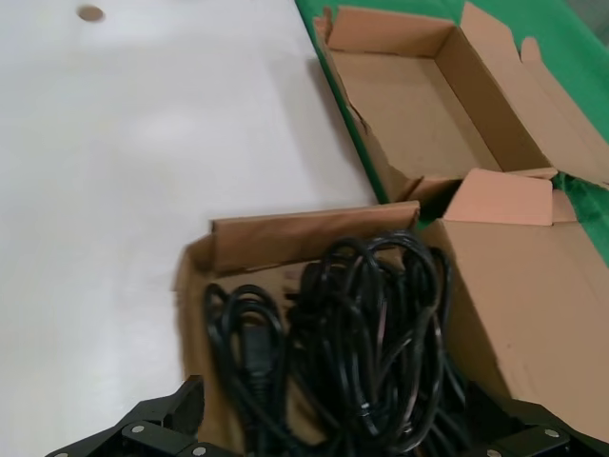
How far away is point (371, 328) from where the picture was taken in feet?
0.753

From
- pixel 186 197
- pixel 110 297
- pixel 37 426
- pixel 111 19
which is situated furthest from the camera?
pixel 111 19

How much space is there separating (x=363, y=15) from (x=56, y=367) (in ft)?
1.495

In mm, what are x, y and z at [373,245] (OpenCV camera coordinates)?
(46, 10, 256)

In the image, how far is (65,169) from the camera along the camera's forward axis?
0.314 meters

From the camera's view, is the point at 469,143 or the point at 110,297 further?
the point at 469,143

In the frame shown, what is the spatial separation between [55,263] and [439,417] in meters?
0.302

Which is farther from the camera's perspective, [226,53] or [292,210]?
[226,53]

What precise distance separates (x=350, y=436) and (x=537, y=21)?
31.06 inches

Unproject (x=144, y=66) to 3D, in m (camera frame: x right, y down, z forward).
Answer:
(-0.171, -0.174, 0.390)

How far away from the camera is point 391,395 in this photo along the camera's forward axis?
221 millimetres

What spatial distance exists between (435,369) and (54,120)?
37.7 centimetres

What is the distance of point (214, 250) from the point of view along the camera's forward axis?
0.268 m

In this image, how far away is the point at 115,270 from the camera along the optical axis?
0.934 feet

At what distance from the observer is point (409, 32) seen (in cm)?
47.2

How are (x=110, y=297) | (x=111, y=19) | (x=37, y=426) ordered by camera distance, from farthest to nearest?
(x=111, y=19), (x=110, y=297), (x=37, y=426)

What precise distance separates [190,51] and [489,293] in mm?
395

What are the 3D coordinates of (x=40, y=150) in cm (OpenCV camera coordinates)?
(-22.9, -6.9, 31.7)

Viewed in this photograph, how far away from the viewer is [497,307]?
310 mm

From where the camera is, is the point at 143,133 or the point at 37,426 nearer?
the point at 37,426

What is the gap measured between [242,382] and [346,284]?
0.090m

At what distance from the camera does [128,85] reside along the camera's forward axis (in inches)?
14.69

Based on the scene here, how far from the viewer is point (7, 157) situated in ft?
1.007
